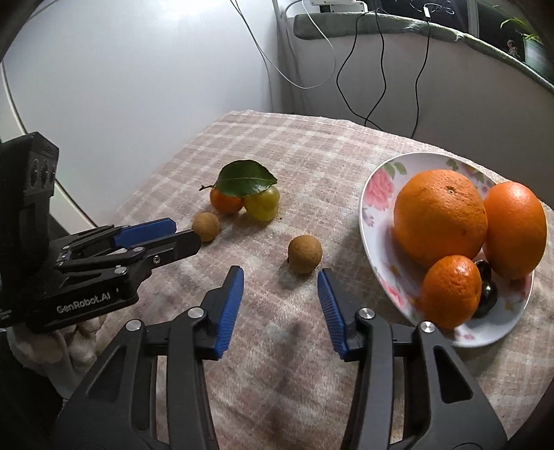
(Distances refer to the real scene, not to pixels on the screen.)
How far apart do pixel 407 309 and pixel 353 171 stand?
15.9cm

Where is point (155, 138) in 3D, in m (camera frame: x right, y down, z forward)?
(-0.213, -0.138, 0.308)

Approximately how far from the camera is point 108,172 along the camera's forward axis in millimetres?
255

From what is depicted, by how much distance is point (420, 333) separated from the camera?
5.9 cm

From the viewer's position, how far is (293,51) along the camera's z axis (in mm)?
463

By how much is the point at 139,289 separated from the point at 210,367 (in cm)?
10.5

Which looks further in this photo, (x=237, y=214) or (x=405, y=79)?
(x=405, y=79)

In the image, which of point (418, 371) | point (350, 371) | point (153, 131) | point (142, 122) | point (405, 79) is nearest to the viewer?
point (418, 371)

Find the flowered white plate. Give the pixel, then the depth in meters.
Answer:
(376,180), 0.158 meters

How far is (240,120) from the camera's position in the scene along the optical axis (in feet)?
1.149

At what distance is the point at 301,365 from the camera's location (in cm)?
11.0

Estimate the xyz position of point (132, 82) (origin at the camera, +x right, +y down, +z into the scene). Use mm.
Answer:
(-231, -215, 226)

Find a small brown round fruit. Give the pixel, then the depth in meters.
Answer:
(305,253), 0.143 meters

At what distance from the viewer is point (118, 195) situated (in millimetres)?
282

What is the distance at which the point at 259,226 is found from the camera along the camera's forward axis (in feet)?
0.633

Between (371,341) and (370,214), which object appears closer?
(371,341)

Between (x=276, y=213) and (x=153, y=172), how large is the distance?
0.239 m

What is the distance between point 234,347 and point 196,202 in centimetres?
16.1

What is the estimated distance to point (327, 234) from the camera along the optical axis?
173mm
